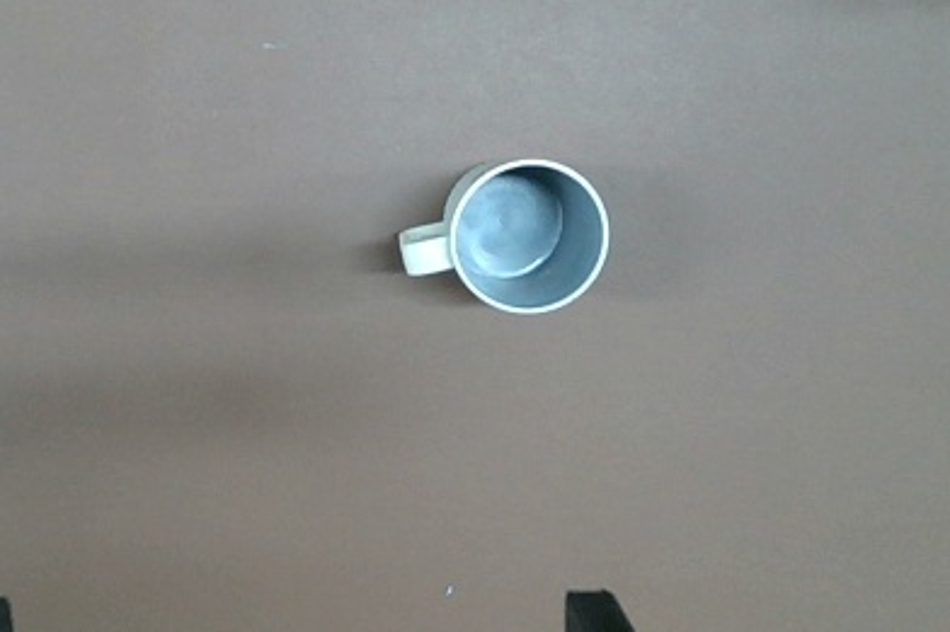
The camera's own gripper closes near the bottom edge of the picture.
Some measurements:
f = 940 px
Would the gripper still be short of the cup at column 524, row 228 after advancing 20 cm in the direction it points? (Y/N)
Y
is the cup at column 524, row 228 left of the jaws
(Y/N)
N
in my own camera frame should I move up or down so I'm pointing straight at the cup at column 524, row 228
up
